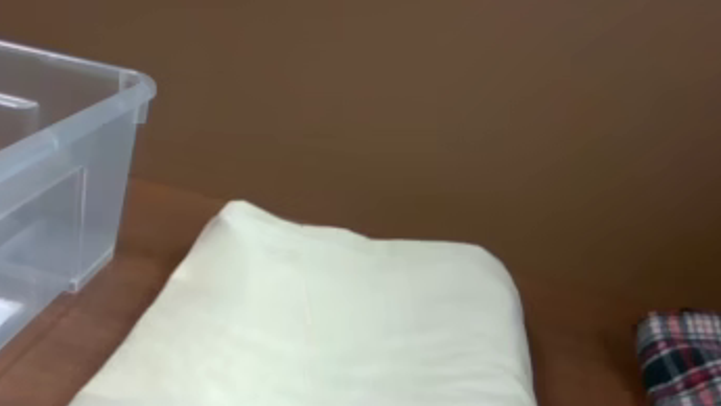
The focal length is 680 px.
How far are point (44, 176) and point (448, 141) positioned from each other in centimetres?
34.3

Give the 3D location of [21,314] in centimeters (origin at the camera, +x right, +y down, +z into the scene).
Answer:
(-20.5, 6.8, 39.0)

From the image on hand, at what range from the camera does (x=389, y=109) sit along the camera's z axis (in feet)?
1.90

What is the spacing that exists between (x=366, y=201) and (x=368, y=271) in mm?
141

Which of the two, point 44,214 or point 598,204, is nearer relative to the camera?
point 44,214

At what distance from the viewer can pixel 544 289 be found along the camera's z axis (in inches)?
23.85

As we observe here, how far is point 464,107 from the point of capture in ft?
1.87

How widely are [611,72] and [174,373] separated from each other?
0.40 metres

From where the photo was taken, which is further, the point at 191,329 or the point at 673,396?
the point at 673,396

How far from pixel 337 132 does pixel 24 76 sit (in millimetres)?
255

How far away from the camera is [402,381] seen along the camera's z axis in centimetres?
37.5

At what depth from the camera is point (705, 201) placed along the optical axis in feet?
1.90

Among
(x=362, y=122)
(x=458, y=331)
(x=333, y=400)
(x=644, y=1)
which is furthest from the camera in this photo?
(x=362, y=122)

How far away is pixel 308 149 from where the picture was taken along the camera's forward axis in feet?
1.98

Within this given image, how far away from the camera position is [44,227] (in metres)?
0.37

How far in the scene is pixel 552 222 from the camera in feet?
1.97

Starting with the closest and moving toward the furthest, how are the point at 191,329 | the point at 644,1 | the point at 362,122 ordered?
the point at 191,329 → the point at 644,1 → the point at 362,122

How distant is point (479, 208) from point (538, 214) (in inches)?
1.95

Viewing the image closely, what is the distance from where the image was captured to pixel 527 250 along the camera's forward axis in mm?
616

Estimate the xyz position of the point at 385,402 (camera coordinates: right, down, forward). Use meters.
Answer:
(0.013, 0.105, 0.355)

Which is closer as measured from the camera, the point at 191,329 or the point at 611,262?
the point at 191,329

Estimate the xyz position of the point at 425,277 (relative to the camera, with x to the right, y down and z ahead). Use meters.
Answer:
(0.044, 0.053, 0.482)

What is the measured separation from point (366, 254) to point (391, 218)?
0.399ft
